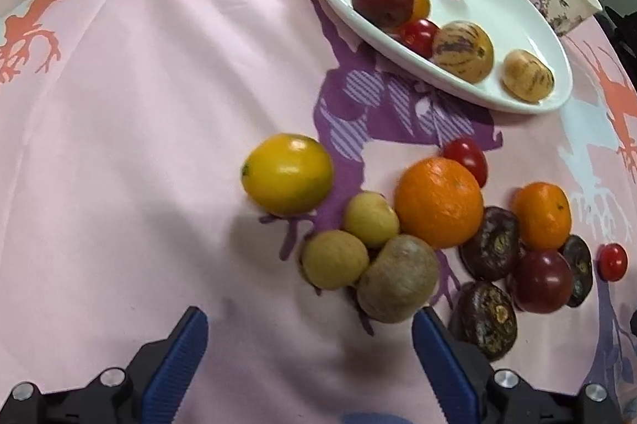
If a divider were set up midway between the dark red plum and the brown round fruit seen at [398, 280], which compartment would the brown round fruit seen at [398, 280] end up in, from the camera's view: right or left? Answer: left
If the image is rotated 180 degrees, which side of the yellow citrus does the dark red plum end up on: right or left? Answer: left
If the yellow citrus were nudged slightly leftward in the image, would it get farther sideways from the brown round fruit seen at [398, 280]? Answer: yes
